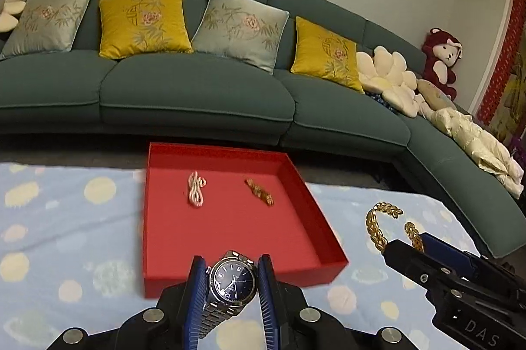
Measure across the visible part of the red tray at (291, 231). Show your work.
True size ≈ 24.9 cm
Edge pixels: (143, 221), (318, 207)
Size in the image = √((318 - 143)² + (221 - 207)²) = 176 px
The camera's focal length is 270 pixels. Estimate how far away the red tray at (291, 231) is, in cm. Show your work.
Distance = focal length × true size / size in the image = 270 × 24.9 / 176 = 38.2 cm
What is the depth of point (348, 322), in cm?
29.2
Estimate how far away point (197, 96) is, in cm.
85.1
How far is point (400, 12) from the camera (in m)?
1.373
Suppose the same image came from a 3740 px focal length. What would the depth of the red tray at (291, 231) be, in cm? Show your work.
Distance = focal length × true size / size in the image = 3740 × 24.9 / 176 = 529.1 cm
